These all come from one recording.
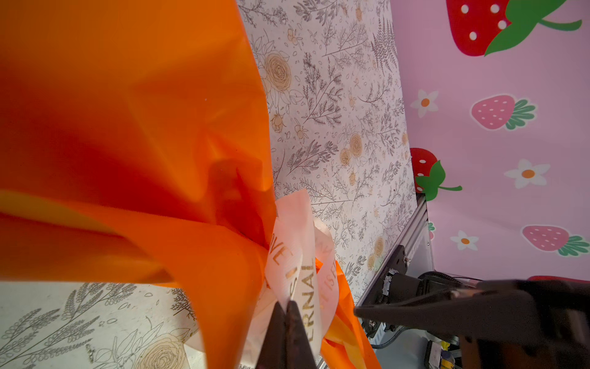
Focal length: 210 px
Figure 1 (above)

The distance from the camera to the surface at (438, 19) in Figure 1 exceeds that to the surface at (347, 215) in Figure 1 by 0.09 m.
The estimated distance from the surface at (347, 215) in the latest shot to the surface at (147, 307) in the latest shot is 0.29 m.
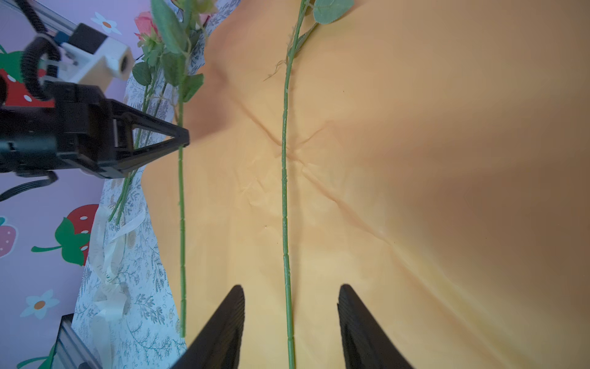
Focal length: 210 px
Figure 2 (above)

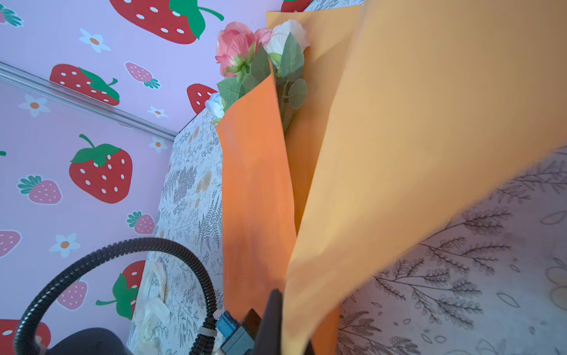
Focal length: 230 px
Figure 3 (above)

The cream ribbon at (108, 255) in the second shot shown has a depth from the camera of 0.45 m.
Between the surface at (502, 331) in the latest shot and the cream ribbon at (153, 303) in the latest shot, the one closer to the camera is the surface at (502, 331) in the latest shot.
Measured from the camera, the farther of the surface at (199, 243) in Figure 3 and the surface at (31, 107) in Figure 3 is the surface at (31, 107) in Figure 3.
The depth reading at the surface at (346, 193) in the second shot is 0.20 m.
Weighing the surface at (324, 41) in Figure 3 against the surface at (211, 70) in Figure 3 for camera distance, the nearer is the surface at (324, 41) in Figure 3.
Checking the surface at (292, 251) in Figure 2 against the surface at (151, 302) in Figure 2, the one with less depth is the surface at (292, 251) in Figure 2.
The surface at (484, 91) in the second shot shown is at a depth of 0.16 m.
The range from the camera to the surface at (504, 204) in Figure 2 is 0.14 m.
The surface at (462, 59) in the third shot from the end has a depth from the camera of 0.44 m.
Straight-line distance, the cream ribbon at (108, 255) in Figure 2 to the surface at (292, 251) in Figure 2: 0.46 m.
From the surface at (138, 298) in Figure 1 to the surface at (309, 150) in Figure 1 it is 0.23 m.
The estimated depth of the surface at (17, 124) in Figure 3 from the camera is 0.64 m.
